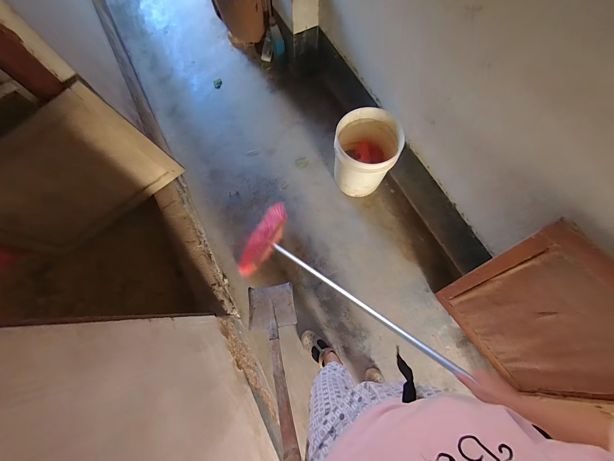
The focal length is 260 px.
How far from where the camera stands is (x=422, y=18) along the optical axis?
3.002ft

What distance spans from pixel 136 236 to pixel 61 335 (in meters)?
1.21

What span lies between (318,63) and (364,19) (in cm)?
49.8

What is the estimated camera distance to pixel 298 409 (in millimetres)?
1159

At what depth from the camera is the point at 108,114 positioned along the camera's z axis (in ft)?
3.13

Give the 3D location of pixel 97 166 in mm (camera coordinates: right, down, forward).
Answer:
(-909, -278, 1121)

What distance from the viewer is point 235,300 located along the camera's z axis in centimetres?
134.7

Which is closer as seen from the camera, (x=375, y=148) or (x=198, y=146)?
(x=375, y=148)

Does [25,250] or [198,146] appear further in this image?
[198,146]

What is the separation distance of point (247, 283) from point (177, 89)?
4.872ft

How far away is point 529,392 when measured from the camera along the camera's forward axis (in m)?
1.04

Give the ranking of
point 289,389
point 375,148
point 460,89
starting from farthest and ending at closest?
point 375,148 > point 289,389 > point 460,89

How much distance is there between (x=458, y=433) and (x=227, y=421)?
64.8 cm

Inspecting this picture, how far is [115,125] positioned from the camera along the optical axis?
3.269 feet

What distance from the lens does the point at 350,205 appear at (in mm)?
1495

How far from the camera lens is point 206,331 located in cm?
83.8

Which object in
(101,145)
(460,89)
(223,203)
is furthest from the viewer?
(223,203)

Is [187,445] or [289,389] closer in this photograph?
[187,445]

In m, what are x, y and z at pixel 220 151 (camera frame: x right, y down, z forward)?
(-0.554, -0.504, 1.658)

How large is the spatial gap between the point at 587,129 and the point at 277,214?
1114mm

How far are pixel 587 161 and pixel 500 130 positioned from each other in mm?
233

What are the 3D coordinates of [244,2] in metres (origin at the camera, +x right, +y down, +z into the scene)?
(-0.393, -1.424, 1.616)

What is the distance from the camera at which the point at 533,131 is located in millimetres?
702
